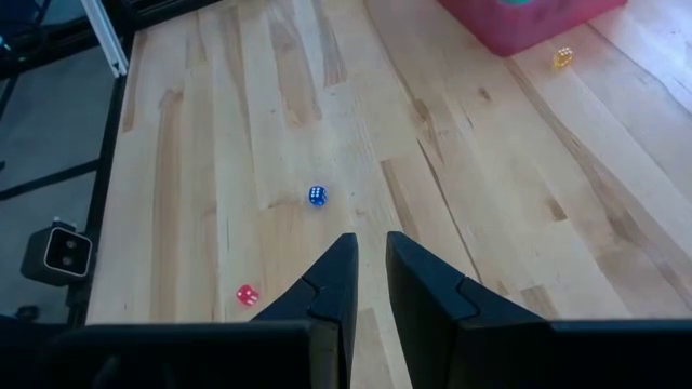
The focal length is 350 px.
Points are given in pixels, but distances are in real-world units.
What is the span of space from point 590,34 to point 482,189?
0.755ft

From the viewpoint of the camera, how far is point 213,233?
0.357 metres

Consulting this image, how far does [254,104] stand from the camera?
0.440 m

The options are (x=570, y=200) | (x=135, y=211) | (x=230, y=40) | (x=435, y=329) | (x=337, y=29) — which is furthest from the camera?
(x=230, y=40)

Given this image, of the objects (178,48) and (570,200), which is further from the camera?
(178,48)

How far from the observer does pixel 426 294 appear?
0.069 m

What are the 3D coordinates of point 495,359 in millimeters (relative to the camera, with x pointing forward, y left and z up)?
(46, -20, -22)

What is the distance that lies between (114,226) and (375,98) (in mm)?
326

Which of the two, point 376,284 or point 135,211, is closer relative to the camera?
point 376,284

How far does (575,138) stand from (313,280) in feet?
1.112

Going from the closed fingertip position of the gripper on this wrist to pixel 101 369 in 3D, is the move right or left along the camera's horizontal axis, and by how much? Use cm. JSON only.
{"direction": "left", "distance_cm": 3.6}

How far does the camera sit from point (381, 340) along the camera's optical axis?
27.4 cm

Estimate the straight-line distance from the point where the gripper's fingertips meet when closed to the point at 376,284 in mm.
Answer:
197

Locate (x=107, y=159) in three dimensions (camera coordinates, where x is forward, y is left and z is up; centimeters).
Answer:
(44.9, 30.3, 4.2)

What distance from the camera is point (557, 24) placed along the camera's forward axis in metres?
0.372

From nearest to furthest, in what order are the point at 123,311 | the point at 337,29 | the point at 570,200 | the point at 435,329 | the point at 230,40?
1. the point at 435,329
2. the point at 570,200
3. the point at 123,311
4. the point at 337,29
5. the point at 230,40

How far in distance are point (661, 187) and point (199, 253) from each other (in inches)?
16.22

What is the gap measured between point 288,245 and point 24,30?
68.8 centimetres

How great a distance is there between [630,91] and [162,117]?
20.95 inches

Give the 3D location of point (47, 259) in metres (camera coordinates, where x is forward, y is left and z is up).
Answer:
(0.321, 0.273, -0.062)

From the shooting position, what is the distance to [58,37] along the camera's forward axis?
0.623 metres

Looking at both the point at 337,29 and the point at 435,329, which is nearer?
the point at 435,329

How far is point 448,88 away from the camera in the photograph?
38.5cm

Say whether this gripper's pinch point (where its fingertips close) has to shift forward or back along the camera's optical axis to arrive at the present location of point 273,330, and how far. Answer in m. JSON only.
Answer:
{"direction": "back", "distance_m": 0.074}

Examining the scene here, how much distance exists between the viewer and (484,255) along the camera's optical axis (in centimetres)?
28.9

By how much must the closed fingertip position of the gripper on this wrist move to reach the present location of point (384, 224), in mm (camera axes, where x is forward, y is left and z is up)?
(213, -26, -10)

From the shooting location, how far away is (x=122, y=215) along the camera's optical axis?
1.298 feet
